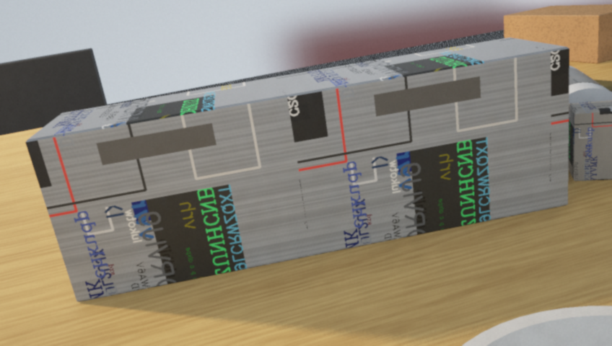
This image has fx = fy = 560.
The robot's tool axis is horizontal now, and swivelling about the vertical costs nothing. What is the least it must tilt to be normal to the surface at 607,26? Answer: 0 degrees
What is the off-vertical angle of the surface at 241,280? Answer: 90 degrees
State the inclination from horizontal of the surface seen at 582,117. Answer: 88 degrees
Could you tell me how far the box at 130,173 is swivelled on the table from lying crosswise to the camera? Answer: 8 degrees
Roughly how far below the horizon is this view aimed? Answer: 19 degrees
